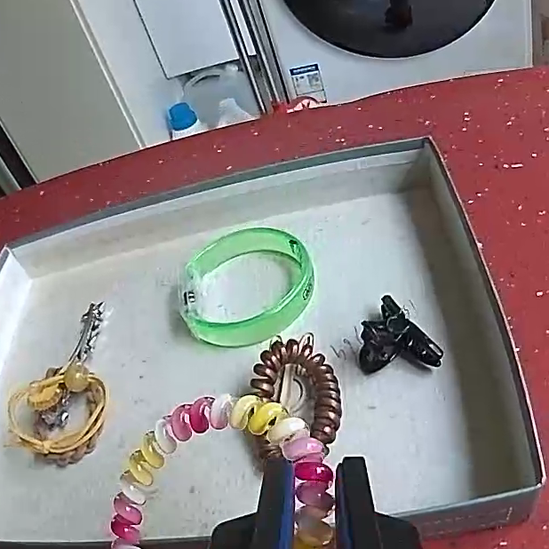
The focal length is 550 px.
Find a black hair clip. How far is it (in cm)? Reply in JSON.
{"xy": [385, 336], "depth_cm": 23.6}
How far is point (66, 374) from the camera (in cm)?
26.0
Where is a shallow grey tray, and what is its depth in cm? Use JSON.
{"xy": [449, 448], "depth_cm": 21.5}
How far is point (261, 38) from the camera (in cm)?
105.3
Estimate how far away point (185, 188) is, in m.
0.314
